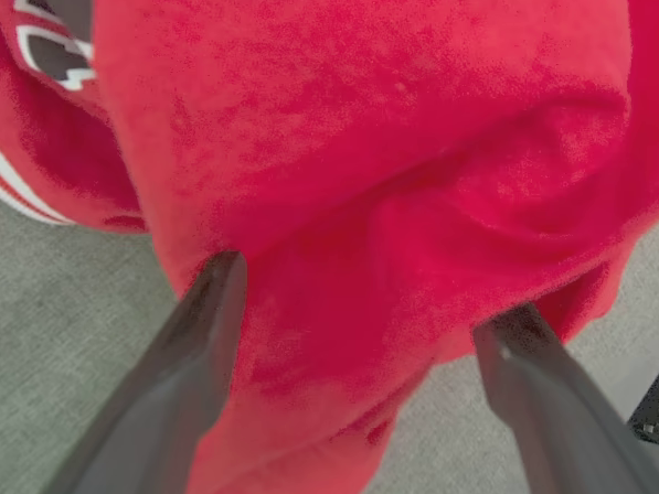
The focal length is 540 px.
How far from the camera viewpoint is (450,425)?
7.07 inches

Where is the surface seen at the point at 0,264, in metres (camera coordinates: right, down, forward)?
(-0.081, 0.004, 0.140)

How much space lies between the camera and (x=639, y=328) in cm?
23.0

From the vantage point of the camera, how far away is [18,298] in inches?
5.54

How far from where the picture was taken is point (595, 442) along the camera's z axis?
66mm

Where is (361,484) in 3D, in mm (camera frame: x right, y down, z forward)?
(9, 64, 157)

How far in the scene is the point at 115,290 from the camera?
0.15 meters

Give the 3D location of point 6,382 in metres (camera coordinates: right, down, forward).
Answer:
(-0.078, 0.032, 0.140)

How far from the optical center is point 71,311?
0.473ft

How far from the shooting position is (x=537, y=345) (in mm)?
80

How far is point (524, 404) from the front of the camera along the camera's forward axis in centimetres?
7.5

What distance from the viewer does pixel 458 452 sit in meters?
0.18

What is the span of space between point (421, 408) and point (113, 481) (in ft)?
0.41

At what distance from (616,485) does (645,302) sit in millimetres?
196
